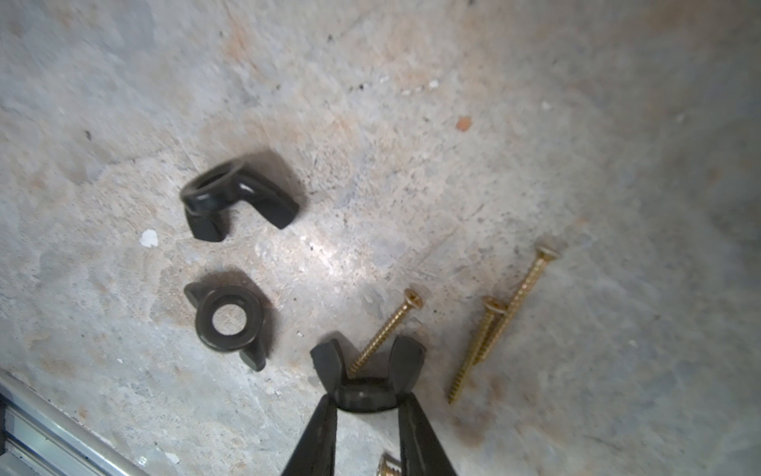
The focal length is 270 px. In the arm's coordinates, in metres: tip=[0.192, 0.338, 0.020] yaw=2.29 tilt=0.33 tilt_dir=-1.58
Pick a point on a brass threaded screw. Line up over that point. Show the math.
Brass threaded screw: at (413, 301)
Spot straight below the gripper: (364, 409)
Offset right in the picture ~ 0.015 m
Offset up in the picture ~ 0.039 m
Picture right, in the arm's axes = (cos(yaw), sin(yaw)) = (cos(2.29), sin(2.29)) = (-0.659, 0.752)
Picture up, in the arm's axes = (-sin(yaw), cos(yaw)) = (-0.752, -0.659)
Move = offset right * picture right + offset up * picture up = 0.015 * (-0.659, 0.752) + 0.039 * (-0.752, -0.659) = (-0.039, -0.014) m
Target = tip + move = (0.192, 0.338) + (-0.039, -0.014) = (0.153, 0.324) m
Length of the move = sqrt((-0.039)**2 + (-0.014)**2) = 0.041 m
Lined up before the move (within 0.02 m)? 0.041 >= 0.02, so no
